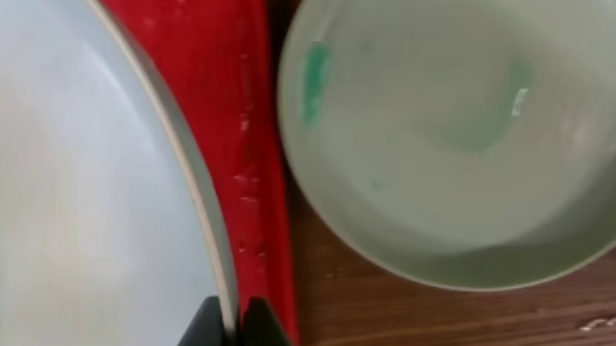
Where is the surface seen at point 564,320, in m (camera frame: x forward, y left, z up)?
(0.297, -0.128, -0.074)

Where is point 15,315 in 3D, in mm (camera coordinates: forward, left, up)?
(112, 64, -31)

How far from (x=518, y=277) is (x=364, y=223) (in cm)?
7.7

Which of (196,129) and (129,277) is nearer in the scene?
(129,277)

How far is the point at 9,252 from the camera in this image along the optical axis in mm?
109

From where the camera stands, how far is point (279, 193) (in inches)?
11.28

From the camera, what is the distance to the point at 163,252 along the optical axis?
0.320 feet

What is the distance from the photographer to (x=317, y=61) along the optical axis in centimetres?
27.9

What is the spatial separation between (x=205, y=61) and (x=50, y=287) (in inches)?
7.64

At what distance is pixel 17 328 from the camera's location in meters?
0.112

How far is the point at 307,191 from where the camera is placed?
27.8 cm

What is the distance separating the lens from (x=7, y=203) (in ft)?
0.350

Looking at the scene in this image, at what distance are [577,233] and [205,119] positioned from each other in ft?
0.640

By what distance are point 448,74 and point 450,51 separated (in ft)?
0.039

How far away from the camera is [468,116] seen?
0.934 feet

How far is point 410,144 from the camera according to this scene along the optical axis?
286 mm

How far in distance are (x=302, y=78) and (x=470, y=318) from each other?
15.2 cm

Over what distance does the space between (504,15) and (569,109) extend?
0.185 ft

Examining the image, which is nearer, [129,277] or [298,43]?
[129,277]

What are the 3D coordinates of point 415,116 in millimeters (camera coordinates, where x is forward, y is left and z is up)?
(285, -55, 30)
